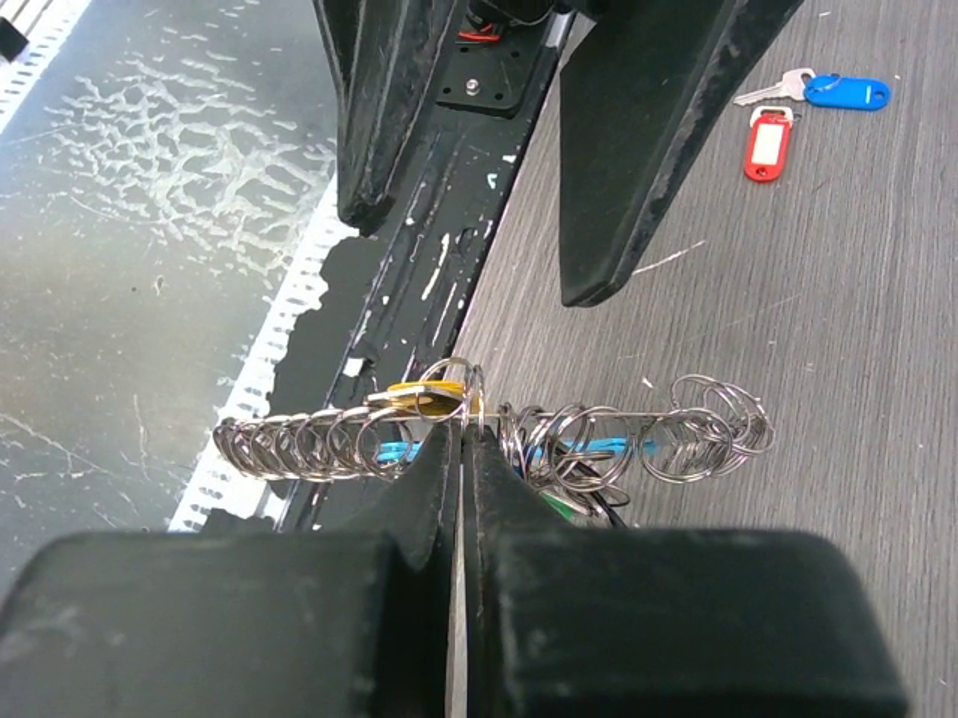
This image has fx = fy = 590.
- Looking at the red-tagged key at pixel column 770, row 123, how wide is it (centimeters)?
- about 2.2 cm
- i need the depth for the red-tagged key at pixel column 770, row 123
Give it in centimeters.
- about 36.9 cm
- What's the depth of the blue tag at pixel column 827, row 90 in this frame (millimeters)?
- about 372 mm
